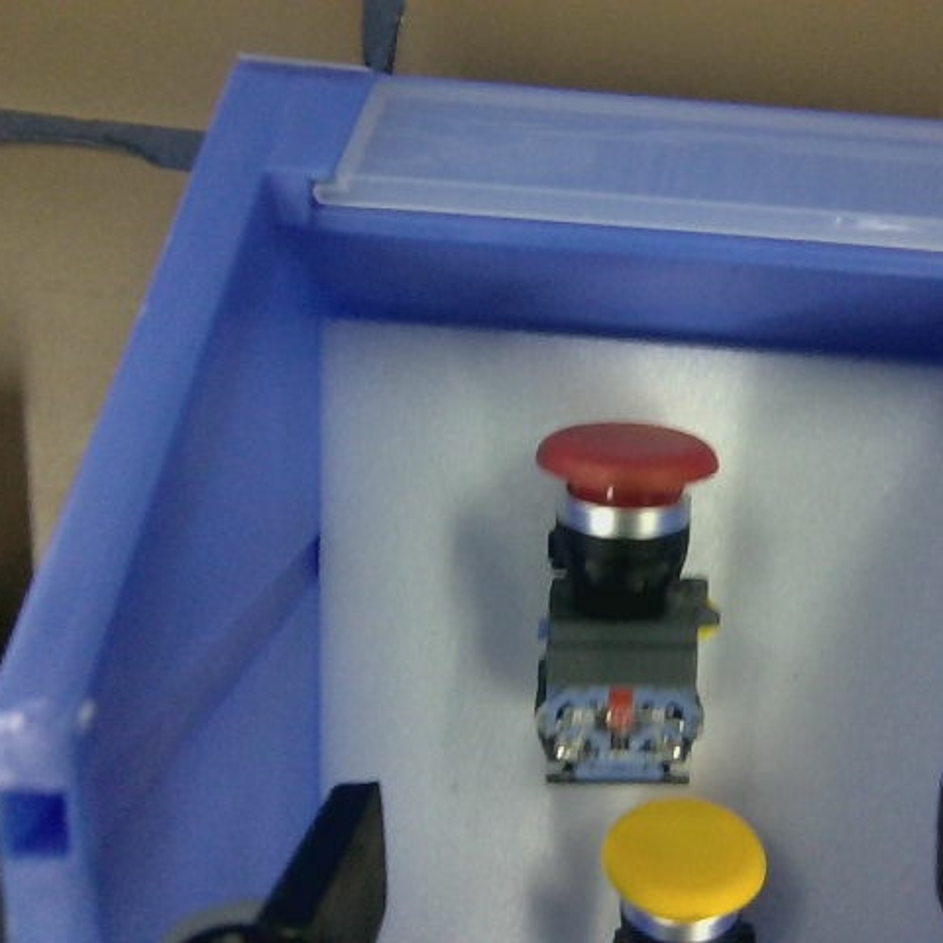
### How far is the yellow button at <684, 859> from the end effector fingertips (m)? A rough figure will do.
approximately 0.07 m

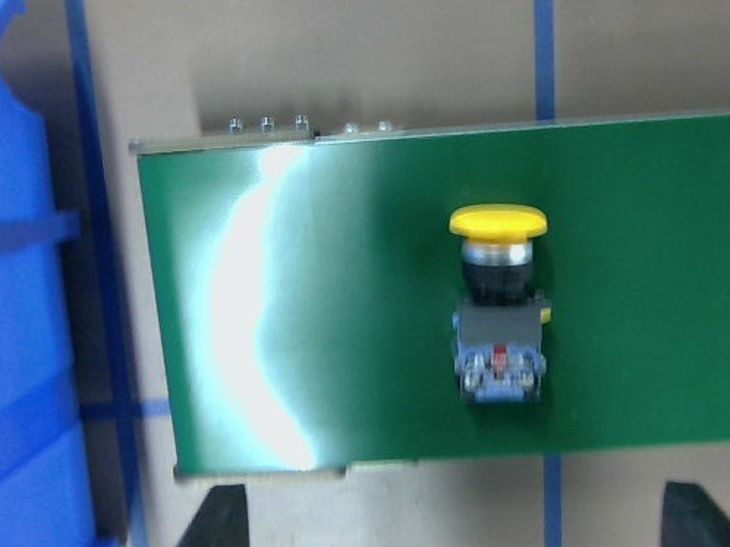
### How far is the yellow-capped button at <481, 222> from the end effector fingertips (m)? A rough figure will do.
approximately 0.15 m

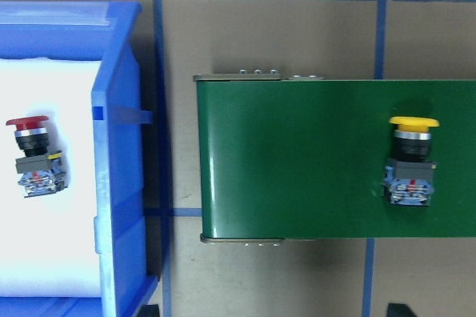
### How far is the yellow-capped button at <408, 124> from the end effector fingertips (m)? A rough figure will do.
approximately 0.24 m

